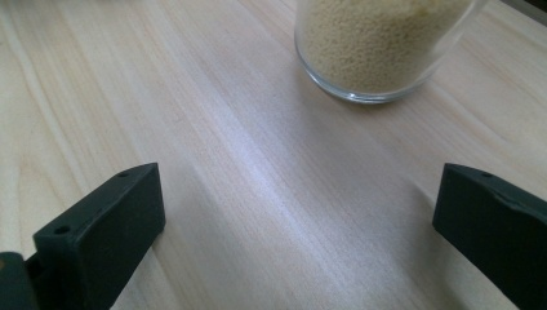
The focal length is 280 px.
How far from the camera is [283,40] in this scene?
201 mm

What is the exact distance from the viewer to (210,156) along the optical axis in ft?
0.514

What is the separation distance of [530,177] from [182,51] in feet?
0.744

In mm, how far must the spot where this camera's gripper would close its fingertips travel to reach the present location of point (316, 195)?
42

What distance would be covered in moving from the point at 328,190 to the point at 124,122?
0.125 meters

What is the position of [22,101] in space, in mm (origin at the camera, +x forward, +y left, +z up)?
(170, 153, 33)

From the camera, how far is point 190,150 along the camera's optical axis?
15.8 centimetres

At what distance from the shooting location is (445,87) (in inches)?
7.25

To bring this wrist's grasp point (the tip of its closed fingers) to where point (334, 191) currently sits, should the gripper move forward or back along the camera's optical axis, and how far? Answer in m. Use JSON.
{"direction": "forward", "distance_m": 0.038}

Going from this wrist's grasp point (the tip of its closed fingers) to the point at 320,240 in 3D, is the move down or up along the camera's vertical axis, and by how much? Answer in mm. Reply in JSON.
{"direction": "down", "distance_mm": 36}

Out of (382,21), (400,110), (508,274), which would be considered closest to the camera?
(508,274)

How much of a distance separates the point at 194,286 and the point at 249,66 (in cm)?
13.5

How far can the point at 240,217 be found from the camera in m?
0.142

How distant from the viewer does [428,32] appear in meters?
0.125

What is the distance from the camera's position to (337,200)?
0.148 meters

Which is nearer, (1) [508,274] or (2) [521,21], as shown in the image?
(1) [508,274]

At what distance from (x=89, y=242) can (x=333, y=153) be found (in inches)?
4.90

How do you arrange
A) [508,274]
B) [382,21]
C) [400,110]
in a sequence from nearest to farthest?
[508,274]
[382,21]
[400,110]

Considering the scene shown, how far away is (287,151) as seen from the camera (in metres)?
0.160

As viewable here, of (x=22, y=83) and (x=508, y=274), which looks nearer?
(x=508, y=274)

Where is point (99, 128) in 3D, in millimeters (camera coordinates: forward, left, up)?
(163, 101, 15)

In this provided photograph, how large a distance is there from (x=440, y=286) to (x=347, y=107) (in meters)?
0.106

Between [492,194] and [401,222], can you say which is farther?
[401,222]

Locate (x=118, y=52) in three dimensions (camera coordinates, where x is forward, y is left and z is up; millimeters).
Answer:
(191, 107, 70)

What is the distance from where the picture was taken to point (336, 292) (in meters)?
0.128

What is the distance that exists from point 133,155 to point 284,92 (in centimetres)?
9.7

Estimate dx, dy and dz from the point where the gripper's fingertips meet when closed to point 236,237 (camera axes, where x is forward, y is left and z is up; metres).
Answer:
(0.025, 0.027, -0.034)
